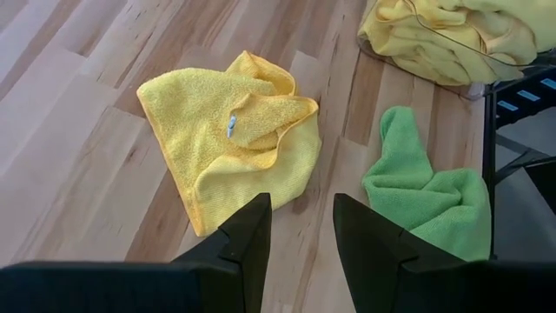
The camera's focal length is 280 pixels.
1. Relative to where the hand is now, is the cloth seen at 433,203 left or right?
right
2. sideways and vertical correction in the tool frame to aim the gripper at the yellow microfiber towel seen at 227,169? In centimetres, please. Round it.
left by 7 cm; down by 6 cm
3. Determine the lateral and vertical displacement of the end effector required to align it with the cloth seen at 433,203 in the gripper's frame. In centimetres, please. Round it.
right by 17 cm; down by 10 cm
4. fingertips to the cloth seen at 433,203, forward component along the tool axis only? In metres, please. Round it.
0.19 m
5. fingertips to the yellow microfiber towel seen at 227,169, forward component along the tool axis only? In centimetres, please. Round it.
18 cm
